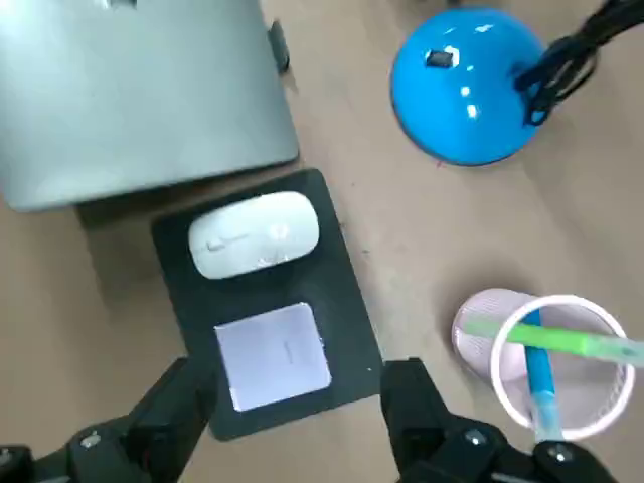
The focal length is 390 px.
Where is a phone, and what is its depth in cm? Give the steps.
Pixel: (273, 354)
Edges: (225, 369), (322, 343)
Size in pixels = √((322 - 225)² + (369 - 343)²) = 100 px
Physical size ≈ 8.9 cm
Depth = focal length · physical size / size in pixels = 390 · 8.9 / 100 = 34.7 cm
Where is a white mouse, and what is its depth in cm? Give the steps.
Pixel: (255, 232)
Edges: (190, 252), (317, 216)
Size in pixels = √((317 - 190)² + (252 - 216)²) = 132 px
Physical size ≈ 11.3 cm
Depth = focal length · physical size / size in pixels = 390 · 11.3 / 132 = 33.4 cm
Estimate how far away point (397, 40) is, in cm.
35.1
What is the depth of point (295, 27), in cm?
35.3
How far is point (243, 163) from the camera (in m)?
0.309
